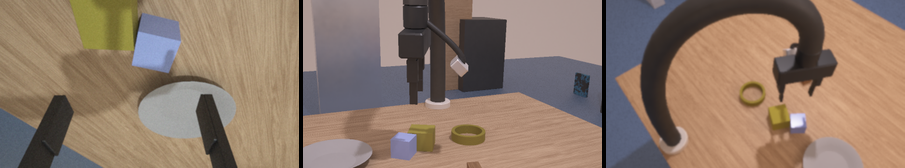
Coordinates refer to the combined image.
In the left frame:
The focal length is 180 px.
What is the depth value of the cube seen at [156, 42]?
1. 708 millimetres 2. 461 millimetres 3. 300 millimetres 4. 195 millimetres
4. 195 millimetres

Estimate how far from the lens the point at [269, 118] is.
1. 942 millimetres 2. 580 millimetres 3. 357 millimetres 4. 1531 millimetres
3. 357 millimetres

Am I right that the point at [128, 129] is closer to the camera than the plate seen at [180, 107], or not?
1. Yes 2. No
2. No

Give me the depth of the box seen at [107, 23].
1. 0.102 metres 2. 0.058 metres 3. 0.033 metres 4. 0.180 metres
4. 0.180 metres

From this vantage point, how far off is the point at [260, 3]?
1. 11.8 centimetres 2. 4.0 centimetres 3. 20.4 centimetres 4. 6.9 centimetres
3. 20.4 centimetres

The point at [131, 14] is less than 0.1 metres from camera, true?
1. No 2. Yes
1. No

